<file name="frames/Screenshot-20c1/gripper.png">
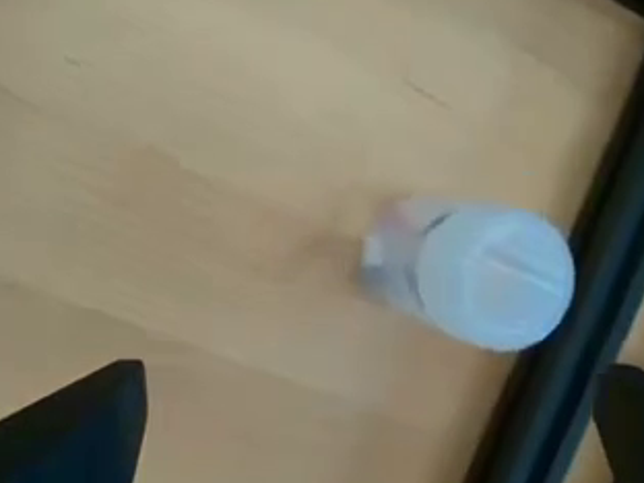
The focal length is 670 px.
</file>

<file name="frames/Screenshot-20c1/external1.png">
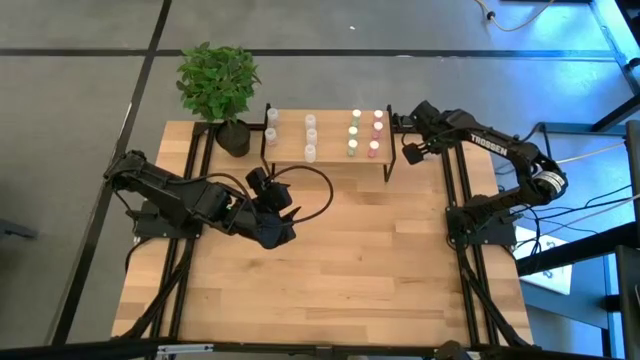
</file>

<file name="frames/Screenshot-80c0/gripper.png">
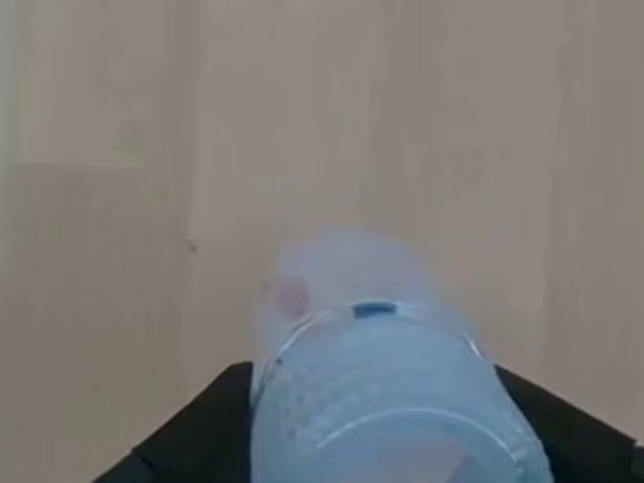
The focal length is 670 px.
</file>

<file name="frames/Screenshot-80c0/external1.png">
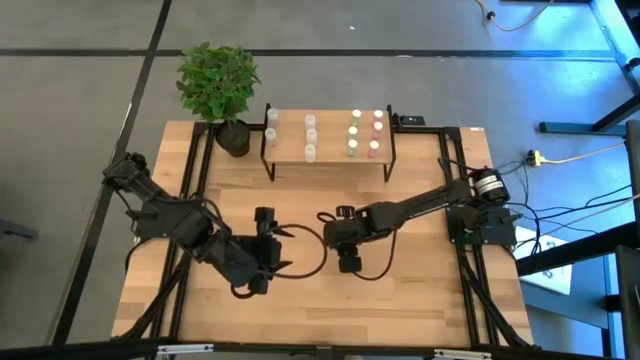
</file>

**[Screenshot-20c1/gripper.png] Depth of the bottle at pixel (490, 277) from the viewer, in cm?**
14.9cm

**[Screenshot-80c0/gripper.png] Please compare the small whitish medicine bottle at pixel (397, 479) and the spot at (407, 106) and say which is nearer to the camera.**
the small whitish medicine bottle at pixel (397, 479)

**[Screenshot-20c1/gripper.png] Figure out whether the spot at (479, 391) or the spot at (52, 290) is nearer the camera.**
the spot at (52, 290)

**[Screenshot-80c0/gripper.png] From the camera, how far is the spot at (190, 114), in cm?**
17.8cm

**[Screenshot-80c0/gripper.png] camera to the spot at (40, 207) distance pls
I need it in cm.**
17.5cm

